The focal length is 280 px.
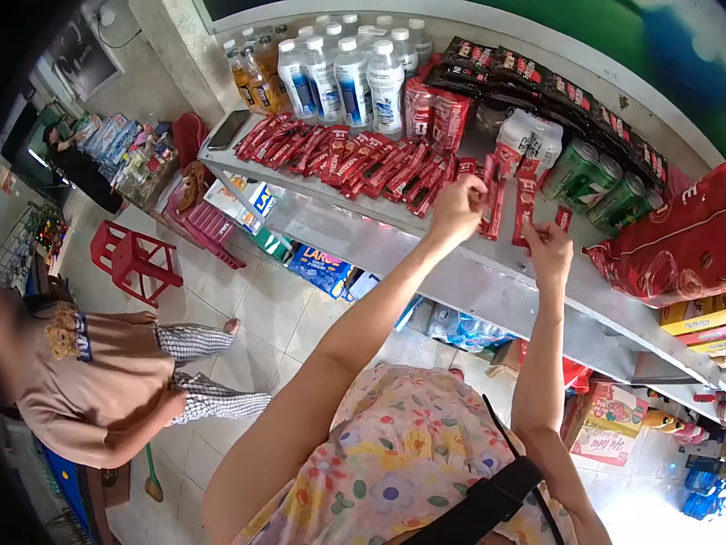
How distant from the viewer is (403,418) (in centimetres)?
23.2

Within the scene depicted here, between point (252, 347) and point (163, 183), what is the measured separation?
1087 mm

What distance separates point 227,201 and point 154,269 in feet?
4.207

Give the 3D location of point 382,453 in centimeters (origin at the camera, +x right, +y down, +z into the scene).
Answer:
(1.1, 14.5, 19.1)

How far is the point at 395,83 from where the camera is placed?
38.6 centimetres

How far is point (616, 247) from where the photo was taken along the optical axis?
347mm

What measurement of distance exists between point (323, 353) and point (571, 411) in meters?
1.404

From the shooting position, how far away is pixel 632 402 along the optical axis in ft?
2.598

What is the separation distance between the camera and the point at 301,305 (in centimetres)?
148.7

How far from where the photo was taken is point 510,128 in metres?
0.365

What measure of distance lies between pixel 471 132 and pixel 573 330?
758 mm

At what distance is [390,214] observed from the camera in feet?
1.572

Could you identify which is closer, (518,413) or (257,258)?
(518,413)

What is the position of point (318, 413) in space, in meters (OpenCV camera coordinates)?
(-0.050, 0.142, 0.258)

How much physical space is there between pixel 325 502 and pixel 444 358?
4.198 ft

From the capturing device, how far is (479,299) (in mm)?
831

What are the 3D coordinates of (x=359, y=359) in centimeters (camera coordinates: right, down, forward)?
(-0.6, 11.1, 34.7)

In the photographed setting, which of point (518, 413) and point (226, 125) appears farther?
point (226, 125)

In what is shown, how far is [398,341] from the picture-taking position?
133.1cm

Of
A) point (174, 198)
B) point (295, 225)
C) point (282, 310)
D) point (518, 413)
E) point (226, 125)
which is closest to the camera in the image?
point (518, 413)

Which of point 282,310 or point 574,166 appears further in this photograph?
point 282,310

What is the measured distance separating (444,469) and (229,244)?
5.533 feet

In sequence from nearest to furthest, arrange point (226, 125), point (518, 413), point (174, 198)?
point (518, 413)
point (226, 125)
point (174, 198)
